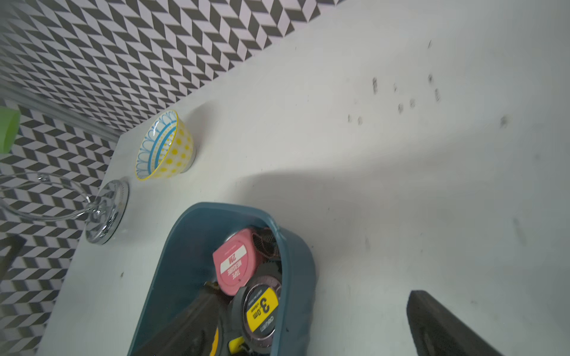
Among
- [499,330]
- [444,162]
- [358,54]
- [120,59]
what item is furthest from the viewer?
[120,59]

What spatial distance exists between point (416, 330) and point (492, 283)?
8.9cm

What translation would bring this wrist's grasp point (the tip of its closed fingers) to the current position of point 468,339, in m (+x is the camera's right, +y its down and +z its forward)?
(0.050, -0.005, -0.031)

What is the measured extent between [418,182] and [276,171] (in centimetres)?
15.3

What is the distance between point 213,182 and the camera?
31.2 cm

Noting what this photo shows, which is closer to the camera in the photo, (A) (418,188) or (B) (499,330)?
(B) (499,330)

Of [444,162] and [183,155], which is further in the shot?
[183,155]

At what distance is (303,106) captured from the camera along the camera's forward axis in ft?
0.87

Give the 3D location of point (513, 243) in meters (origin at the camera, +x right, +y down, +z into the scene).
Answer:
(0.140, 0.036, 0.128)

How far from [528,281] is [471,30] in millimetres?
205

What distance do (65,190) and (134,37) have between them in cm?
48.3

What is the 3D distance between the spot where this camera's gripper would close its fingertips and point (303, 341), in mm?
97

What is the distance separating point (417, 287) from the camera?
14.5 cm

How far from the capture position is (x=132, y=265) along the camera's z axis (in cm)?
35.8

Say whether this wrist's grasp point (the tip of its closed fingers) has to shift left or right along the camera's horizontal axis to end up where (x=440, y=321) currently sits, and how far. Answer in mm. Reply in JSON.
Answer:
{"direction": "right", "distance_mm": 46}

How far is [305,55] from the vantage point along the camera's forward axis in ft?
1.00

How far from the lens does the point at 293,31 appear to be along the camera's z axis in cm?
34.4

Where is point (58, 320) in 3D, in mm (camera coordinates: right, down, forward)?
(-536, 285, 450)

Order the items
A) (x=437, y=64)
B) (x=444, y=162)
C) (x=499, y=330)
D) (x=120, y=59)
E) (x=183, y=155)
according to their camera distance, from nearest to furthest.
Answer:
(x=499, y=330) < (x=444, y=162) < (x=437, y=64) < (x=183, y=155) < (x=120, y=59)

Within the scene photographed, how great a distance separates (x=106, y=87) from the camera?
1.618ft

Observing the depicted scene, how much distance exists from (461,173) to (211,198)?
0.30 metres

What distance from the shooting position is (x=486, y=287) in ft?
0.42

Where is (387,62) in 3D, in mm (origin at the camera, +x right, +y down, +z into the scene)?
(103, -128, 224)

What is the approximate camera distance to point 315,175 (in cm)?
22.1

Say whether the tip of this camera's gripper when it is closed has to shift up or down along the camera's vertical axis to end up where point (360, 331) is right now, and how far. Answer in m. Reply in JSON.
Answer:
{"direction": "down", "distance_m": 0.055}

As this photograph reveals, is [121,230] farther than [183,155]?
Yes

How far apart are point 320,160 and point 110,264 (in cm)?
47.6
